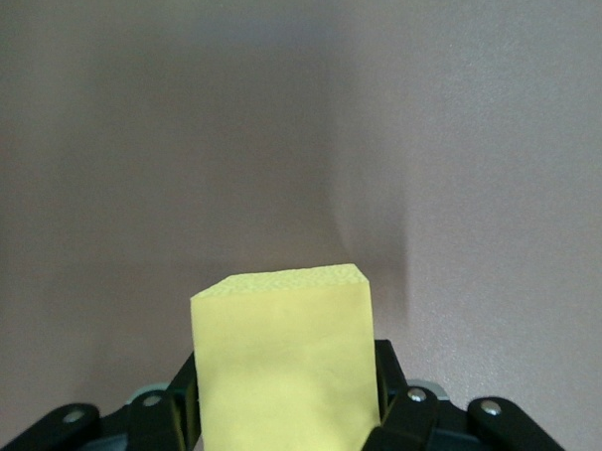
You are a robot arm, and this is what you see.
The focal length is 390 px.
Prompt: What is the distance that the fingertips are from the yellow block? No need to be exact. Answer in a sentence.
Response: I estimate 5 centimetres.

